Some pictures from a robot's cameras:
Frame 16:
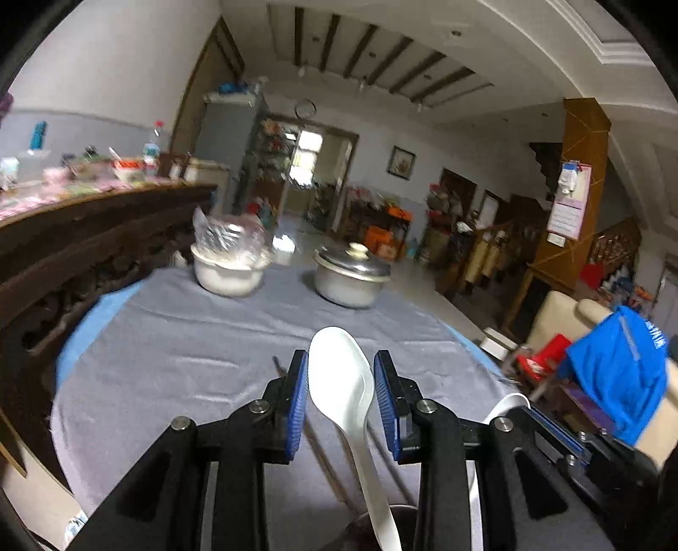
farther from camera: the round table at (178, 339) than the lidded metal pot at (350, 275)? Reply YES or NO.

NO

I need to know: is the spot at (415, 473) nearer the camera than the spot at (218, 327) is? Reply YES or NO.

YES

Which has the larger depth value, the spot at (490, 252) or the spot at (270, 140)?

the spot at (270, 140)

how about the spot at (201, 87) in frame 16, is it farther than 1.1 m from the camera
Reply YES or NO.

YES

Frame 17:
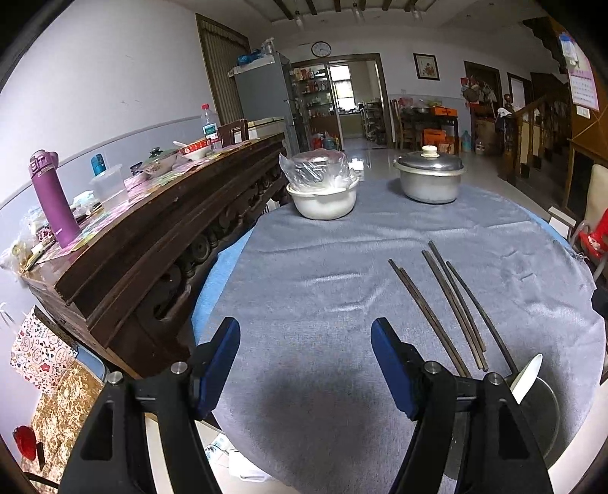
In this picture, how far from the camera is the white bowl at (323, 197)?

~0.50 m

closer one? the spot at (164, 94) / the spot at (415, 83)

the spot at (164, 94)

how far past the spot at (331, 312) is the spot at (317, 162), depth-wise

~0.16 m

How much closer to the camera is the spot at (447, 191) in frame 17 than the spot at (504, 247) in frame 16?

2.55 m

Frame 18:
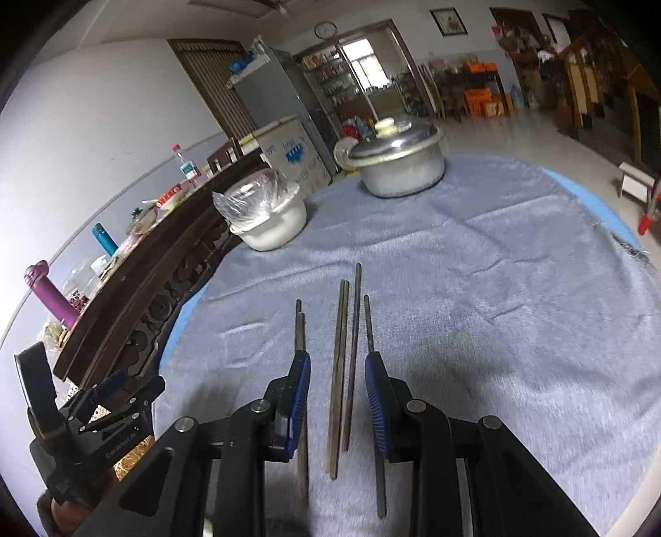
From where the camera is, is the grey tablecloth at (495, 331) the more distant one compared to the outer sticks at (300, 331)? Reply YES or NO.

NO

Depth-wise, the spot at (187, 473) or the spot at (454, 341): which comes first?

the spot at (187, 473)

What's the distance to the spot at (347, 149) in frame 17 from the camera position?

~4.15 m

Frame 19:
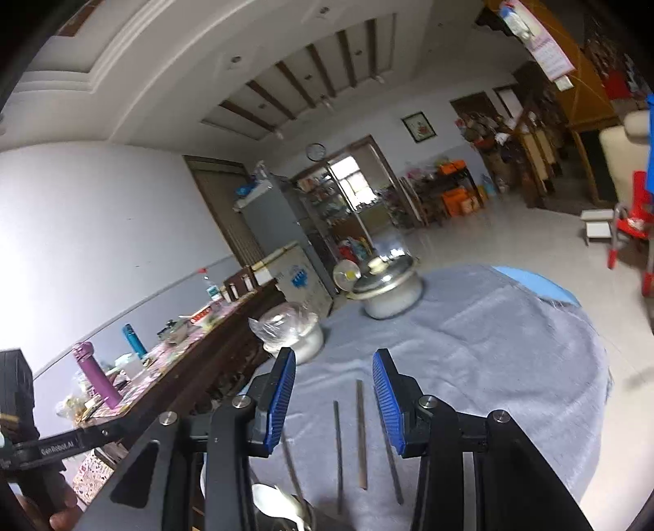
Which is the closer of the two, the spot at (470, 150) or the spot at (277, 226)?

the spot at (277, 226)

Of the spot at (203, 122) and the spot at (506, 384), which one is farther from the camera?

the spot at (203, 122)

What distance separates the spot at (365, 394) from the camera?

~0.43 m

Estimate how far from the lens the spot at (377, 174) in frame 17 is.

~2.66 m

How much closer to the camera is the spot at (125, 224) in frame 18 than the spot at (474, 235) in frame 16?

1.78 m

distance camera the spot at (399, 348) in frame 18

~0.24 m

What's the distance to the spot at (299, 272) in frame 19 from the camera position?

~2.47 m

